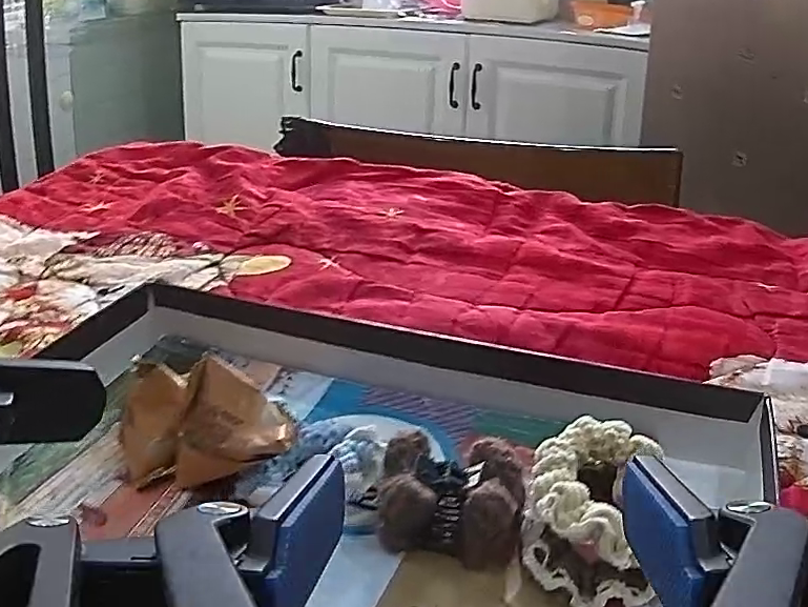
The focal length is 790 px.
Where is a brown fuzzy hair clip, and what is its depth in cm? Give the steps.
Location: (464, 508)
Edge pixels: (378, 495), (522, 507)
Span in pixels = √((522 - 378)² + (507 - 495)²) = 144 px
True span ≈ 5.1 cm
Depth = focal length · true span / span in pixels = 790 · 5.1 / 144 = 28.0 cm
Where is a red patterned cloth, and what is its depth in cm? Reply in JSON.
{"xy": [657, 289], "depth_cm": 51.0}
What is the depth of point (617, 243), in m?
0.585
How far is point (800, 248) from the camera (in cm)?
58.7
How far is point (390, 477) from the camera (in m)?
0.280
